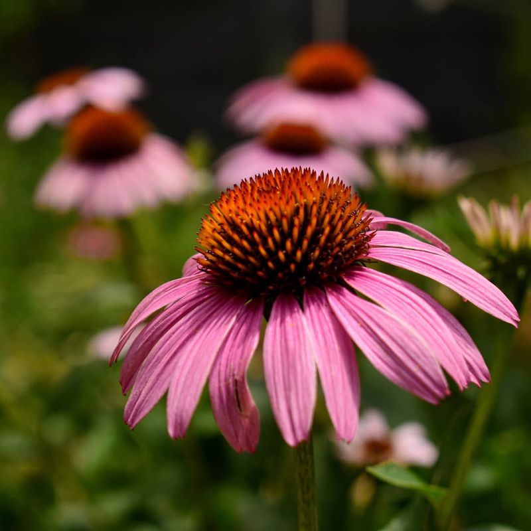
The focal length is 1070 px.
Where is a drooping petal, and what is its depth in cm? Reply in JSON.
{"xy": [290, 368], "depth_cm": 23.0}
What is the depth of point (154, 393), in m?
0.24
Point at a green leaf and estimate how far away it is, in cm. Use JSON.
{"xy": [406, 480], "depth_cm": 26.1}
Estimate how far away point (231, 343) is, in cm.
24.1
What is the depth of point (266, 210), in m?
0.27
